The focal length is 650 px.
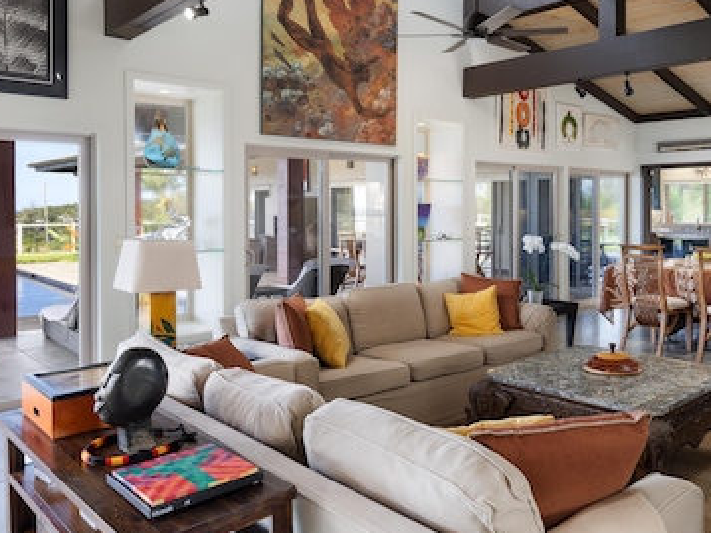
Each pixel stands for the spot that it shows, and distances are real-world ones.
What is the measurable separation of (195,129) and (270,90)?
2.34ft

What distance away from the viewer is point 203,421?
7.11ft

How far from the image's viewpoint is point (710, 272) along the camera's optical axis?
214 inches

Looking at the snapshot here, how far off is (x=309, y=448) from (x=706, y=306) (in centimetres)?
487

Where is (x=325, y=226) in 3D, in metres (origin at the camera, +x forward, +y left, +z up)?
(6.23, 0.26, 0.39)

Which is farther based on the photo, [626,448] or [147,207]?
[147,207]

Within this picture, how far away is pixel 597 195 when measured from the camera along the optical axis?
892cm

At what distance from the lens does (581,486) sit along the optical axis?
5.32 feet

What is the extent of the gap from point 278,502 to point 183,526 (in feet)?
0.70

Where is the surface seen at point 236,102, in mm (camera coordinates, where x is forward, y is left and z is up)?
(5531, 977, 1389)

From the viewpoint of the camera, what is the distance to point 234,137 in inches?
218

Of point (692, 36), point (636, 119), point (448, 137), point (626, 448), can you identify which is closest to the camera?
point (626, 448)

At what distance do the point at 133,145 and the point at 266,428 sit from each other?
3.60 meters

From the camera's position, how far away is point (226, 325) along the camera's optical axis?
455 cm

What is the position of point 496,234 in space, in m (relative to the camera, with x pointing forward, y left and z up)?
(7.98, -1.77, 0.40)

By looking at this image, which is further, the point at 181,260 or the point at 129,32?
the point at 129,32

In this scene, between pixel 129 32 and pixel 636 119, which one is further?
pixel 636 119

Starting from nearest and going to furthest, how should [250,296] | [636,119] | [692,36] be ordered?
[692,36] → [250,296] → [636,119]

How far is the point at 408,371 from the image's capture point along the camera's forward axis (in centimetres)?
412

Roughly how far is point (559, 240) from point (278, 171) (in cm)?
416

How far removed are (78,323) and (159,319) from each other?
1851mm

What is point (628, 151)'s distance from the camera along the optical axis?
9233mm

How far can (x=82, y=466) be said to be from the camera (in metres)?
1.86
